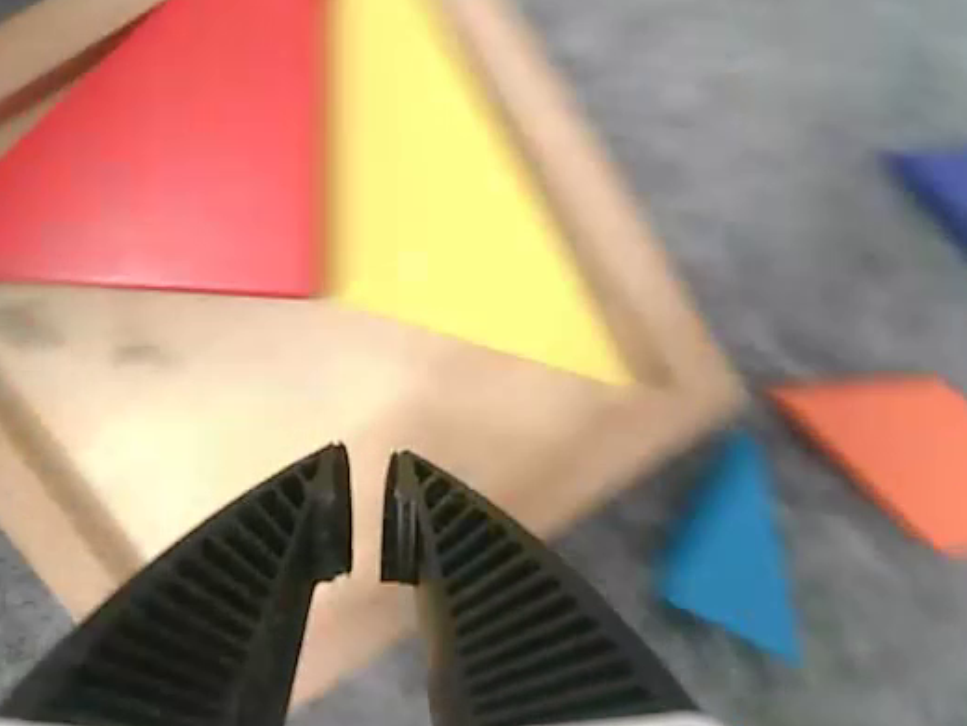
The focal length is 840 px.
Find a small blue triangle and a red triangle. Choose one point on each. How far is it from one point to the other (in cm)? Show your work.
Small blue triangle: at (733, 546), depth ≈ 16.0 cm
Red triangle: at (177, 155), depth ≈ 13.8 cm
Difference across the image ≈ 12.1 cm
Depth difference = 16.0 - 13.8 = 2.2 cm
Straight-line distance = sqrt(difference across the image^2 + depth difference^2) = sqrt(12.1^2 + 2.2^2) = 12.3 cm
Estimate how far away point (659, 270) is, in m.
0.154
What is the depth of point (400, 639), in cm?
15.9
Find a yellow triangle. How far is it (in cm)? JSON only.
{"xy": [436, 211], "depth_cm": 14.5}
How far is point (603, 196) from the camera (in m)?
0.151
